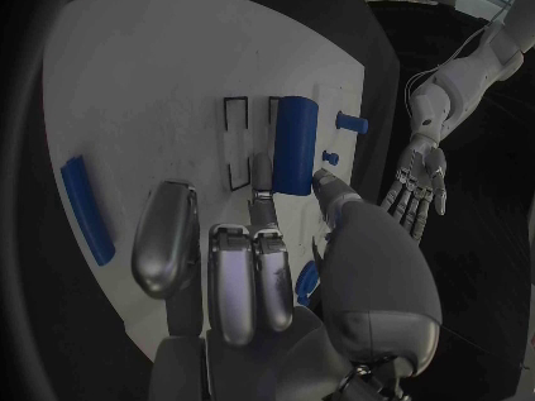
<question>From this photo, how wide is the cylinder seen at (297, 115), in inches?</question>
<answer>1.1in</answer>
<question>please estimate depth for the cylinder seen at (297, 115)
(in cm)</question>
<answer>11.3cm</answer>
